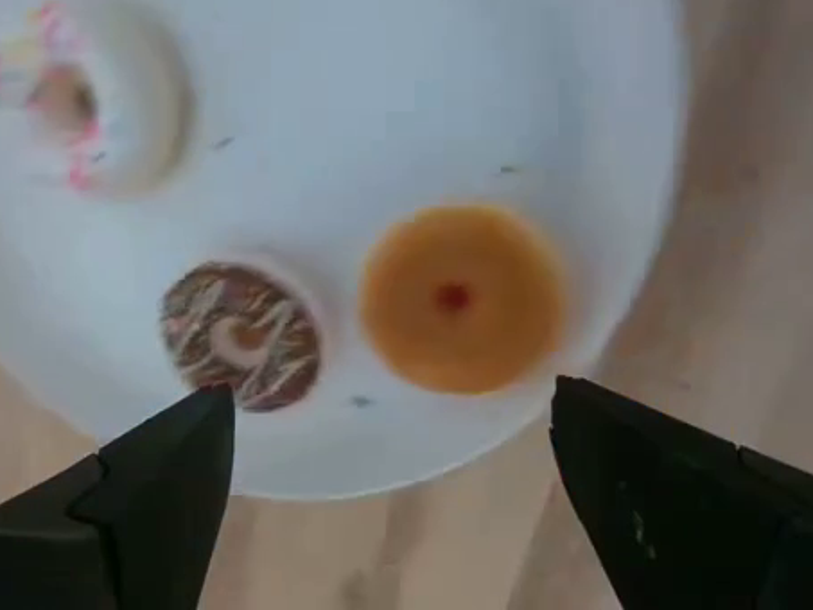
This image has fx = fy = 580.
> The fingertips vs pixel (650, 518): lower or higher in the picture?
The fingertips are higher in the picture.
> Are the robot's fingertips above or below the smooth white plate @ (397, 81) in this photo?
The robot's fingertips appear below the smooth white plate @ (397, 81) in the photo.
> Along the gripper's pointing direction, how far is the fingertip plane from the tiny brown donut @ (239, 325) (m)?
I'd say 0.051 m.
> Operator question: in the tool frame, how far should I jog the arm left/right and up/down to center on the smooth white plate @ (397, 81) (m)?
It's 0.005 m to the right and 0.055 m up in the gripper's frame.
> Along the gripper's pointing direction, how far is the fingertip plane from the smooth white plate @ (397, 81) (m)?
I'd say 0.052 m.
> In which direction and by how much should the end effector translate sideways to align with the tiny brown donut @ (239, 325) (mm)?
From here, 36 mm to the left.
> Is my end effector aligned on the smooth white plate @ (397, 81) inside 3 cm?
No
